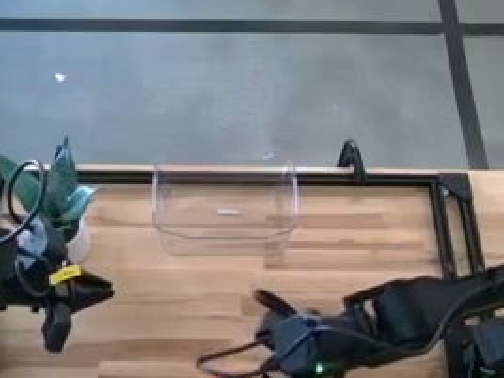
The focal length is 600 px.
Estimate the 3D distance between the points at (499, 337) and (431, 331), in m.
0.335
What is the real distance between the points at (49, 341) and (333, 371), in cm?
33.7
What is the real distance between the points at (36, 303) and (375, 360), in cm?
41.0
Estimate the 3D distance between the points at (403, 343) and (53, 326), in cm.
39.0
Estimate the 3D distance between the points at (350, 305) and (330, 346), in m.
0.061
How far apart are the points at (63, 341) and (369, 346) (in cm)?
35.1
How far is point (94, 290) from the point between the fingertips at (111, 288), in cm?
3.5
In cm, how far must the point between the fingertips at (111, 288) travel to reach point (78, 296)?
5.4
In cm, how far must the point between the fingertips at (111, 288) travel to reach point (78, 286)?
6.0
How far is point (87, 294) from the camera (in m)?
0.774
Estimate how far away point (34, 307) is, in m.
0.758
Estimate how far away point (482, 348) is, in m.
0.917
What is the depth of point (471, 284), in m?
0.638
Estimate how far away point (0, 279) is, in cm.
71.3
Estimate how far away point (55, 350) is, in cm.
72.1
